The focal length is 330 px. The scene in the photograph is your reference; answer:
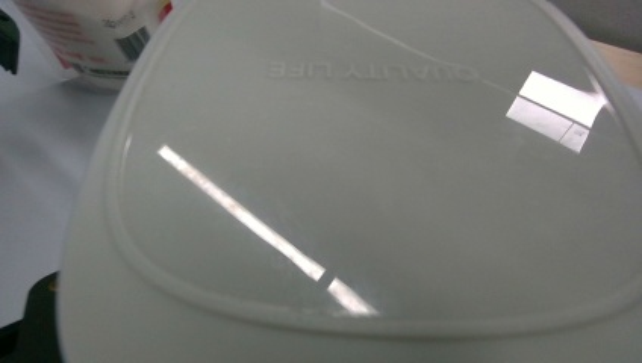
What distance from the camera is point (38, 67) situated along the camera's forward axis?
292 millimetres

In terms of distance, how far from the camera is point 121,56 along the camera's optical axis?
0.234 metres

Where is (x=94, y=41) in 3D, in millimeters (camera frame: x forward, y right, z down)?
(223, -154, -96)

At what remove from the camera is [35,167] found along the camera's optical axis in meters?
0.226

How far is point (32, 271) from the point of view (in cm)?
18.3

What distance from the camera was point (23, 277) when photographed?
0.181m

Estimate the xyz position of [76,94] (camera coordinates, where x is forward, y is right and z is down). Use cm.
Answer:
(27.0, -20.2, -7.2)

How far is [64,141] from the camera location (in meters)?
0.240

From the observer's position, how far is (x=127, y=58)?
236 mm

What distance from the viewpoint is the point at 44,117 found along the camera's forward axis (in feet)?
0.838

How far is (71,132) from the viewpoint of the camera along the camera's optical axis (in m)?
0.245

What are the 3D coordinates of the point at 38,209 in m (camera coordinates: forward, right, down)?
(0.207, -0.179, 0.018)
